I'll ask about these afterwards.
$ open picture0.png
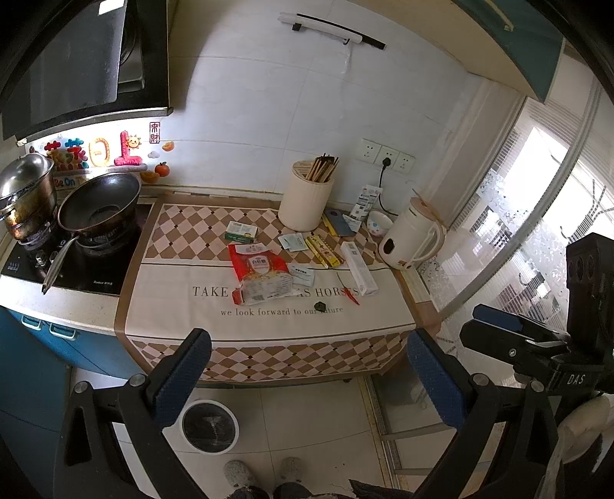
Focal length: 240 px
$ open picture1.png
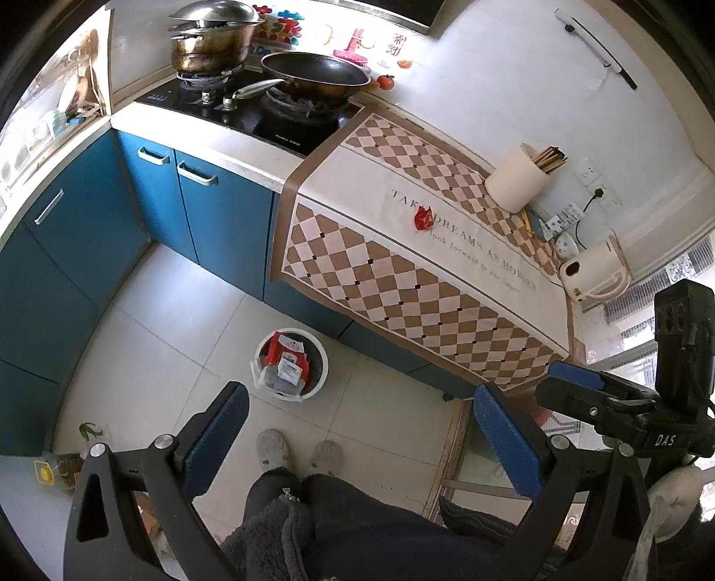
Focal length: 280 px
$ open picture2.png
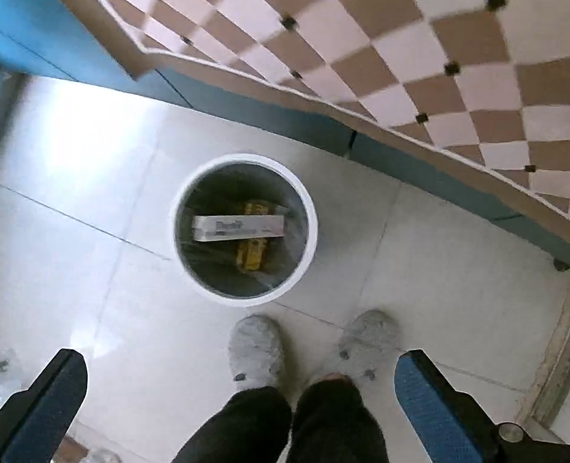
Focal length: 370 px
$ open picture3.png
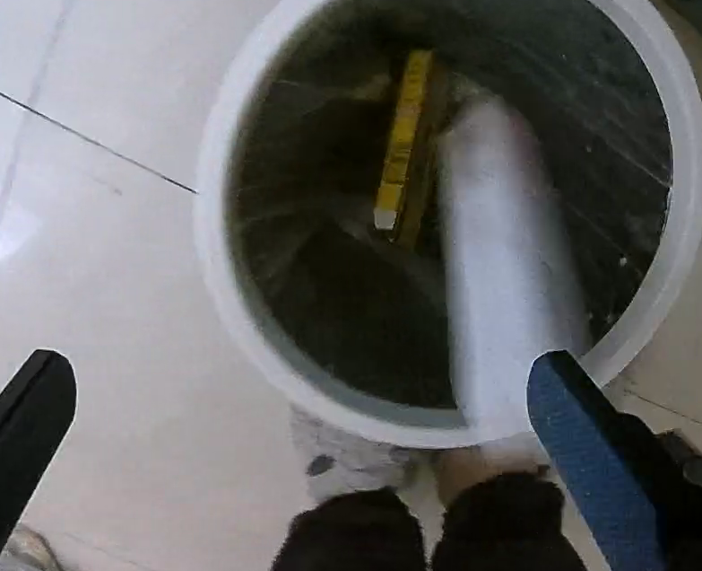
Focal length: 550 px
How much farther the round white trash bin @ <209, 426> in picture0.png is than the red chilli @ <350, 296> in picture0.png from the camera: 0.129 m.
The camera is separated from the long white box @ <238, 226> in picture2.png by 0.691 m.
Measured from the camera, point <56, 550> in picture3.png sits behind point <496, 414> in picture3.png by 0.427 m.
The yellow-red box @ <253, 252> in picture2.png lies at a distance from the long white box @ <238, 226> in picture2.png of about 0.083 m.
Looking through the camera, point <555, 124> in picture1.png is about 0.549 m away.
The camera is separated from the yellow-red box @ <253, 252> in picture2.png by 0.753 m.
